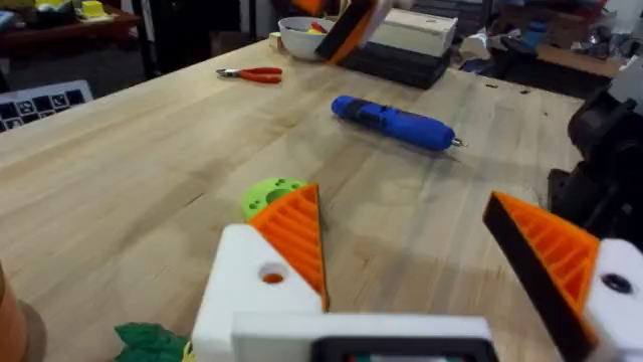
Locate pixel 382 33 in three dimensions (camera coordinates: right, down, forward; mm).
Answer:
(142, -337, 816)

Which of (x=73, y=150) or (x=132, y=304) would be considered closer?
(x=132, y=304)

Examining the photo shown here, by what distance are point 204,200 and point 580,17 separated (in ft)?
6.012

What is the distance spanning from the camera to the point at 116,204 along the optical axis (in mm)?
413

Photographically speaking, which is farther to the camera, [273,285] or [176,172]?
[176,172]

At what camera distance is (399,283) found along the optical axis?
1.182 ft

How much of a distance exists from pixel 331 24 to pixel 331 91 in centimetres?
26.3

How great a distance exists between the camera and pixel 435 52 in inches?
31.22

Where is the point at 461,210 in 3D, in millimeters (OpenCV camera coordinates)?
(180, 32, 460)

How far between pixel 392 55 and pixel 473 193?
41.6cm

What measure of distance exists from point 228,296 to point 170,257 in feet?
0.867

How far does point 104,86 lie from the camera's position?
2795mm

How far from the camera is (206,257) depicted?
0.363m

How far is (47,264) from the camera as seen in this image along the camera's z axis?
1.114ft

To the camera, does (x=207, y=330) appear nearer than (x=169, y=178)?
Yes

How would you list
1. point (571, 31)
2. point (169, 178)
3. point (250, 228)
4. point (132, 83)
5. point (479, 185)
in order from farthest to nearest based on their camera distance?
1. point (132, 83)
2. point (571, 31)
3. point (479, 185)
4. point (169, 178)
5. point (250, 228)

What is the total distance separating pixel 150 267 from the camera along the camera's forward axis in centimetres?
34.8

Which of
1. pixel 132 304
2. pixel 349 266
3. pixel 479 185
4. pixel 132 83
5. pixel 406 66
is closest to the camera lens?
pixel 132 304

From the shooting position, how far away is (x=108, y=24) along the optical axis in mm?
1369

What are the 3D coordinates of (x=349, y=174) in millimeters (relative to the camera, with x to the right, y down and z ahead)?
(42, -14, 502)

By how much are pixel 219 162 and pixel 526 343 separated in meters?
0.402

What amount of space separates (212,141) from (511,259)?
456 millimetres

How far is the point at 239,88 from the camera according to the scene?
70.3cm
